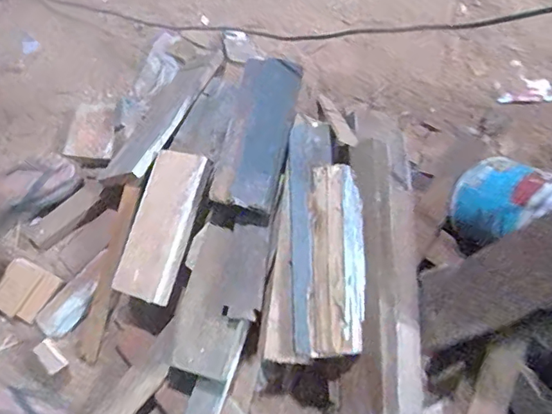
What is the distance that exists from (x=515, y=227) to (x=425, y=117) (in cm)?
39.0

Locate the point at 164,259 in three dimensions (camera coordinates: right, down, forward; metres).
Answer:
(-0.204, 0.096, 0.910)

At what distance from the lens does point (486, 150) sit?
3.700 ft

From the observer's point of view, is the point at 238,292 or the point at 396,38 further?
the point at 396,38

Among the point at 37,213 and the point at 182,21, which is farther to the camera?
the point at 182,21

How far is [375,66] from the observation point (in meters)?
1.27

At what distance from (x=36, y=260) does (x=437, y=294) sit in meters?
0.84

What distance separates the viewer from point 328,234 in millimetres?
902

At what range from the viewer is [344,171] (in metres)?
0.90

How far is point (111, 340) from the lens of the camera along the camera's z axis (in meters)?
1.02

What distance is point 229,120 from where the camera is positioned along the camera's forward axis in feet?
3.28

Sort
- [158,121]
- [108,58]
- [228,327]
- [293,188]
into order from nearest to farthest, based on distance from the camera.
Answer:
1. [228,327]
2. [293,188]
3. [158,121]
4. [108,58]

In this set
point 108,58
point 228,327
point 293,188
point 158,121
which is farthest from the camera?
point 108,58

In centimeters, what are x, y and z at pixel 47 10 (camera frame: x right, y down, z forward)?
(-59.8, -51.5, 128.5)

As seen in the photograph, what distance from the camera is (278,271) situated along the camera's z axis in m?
0.96

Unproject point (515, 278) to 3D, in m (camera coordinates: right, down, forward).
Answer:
(0.406, 0.121, 0.888)

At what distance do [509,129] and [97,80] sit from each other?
979 millimetres

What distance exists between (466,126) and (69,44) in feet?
3.25

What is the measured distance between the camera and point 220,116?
102.4 centimetres

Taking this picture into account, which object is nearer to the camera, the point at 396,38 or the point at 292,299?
the point at 292,299

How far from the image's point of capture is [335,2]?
1356 millimetres

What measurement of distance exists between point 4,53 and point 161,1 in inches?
16.62

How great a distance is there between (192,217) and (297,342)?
0.970 feet
